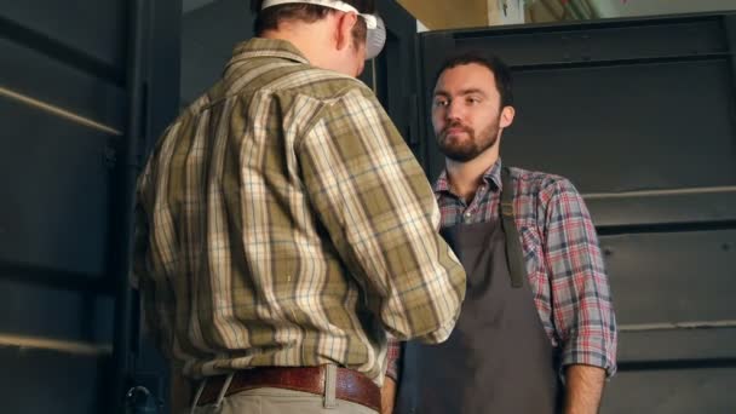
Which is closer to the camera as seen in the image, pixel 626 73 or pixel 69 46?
pixel 69 46

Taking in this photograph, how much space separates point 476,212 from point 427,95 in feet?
2.81

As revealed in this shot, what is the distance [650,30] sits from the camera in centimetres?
298

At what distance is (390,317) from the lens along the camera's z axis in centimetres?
121

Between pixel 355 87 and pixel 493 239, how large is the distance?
0.91 m

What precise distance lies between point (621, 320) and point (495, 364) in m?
0.91

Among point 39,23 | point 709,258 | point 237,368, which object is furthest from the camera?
point 709,258

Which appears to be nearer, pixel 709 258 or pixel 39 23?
pixel 39 23

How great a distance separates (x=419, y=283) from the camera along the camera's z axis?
1201mm

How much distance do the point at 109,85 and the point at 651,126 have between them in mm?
1744

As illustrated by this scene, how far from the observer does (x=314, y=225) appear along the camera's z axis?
126 cm

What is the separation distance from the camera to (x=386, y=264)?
1.21m

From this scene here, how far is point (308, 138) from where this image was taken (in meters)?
1.24

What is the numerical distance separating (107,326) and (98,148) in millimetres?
380

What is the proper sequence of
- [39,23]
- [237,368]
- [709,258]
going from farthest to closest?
[709,258] → [39,23] → [237,368]

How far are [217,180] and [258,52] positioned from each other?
24 centimetres

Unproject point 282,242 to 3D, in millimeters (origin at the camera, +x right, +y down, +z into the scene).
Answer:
(-118, 50, 1236)

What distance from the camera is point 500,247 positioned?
210cm

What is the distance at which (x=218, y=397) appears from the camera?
48.3 inches

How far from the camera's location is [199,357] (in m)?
1.31

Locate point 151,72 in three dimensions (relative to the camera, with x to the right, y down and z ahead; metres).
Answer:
(-0.50, -0.31, 2.06)

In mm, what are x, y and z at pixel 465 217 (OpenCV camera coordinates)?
(245, 26, 2244)

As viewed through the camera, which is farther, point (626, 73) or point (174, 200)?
point (626, 73)
